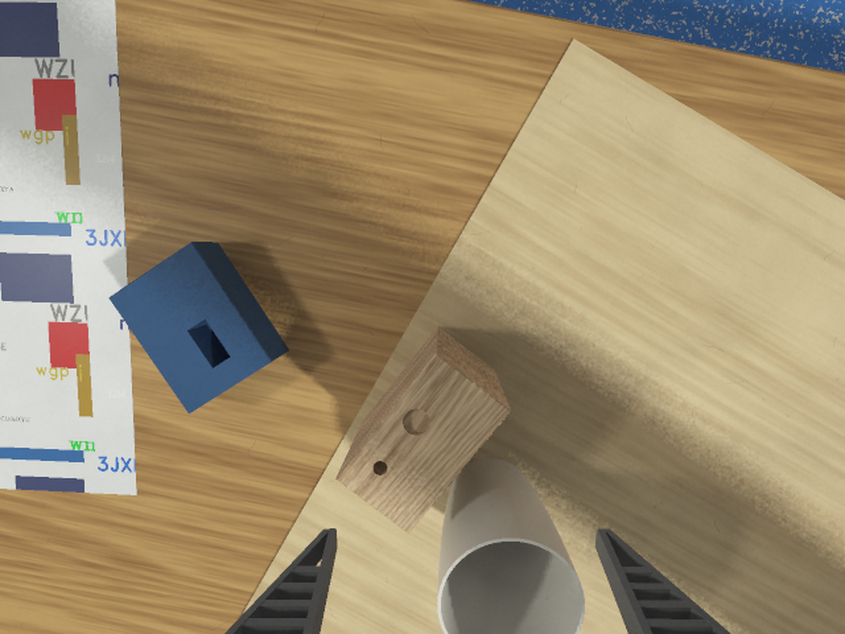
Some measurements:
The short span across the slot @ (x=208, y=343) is 0.4 inches.
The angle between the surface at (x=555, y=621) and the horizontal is 89°.
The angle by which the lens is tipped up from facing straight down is 8°.
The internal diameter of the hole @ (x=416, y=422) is 0.4 inches.
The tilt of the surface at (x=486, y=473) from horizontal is 84°.
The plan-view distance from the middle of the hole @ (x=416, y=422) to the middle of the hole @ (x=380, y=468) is 1.0 inches.
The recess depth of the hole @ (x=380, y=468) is 0.3 inches.
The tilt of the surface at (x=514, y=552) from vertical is 6°.
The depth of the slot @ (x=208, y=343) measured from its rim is 0.8 inches.
